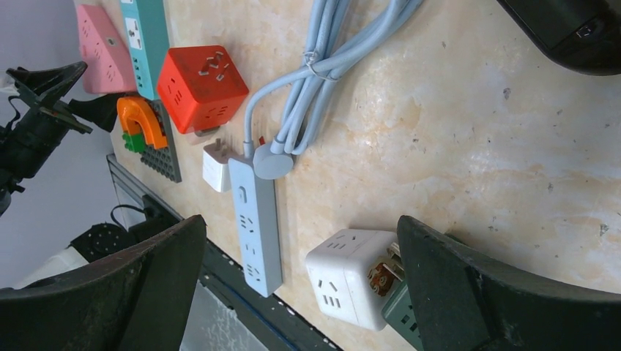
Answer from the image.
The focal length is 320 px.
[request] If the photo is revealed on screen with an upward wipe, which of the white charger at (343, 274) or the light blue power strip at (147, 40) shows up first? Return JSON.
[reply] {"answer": "the white charger"}
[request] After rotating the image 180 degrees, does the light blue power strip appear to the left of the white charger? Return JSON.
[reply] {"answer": "no"}
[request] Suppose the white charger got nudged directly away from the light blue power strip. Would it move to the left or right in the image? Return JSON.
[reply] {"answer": "right"}
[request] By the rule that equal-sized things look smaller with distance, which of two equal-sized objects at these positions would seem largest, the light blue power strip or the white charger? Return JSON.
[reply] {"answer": "the white charger"}
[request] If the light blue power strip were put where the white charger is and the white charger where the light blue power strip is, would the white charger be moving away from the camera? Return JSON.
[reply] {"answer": "yes"}
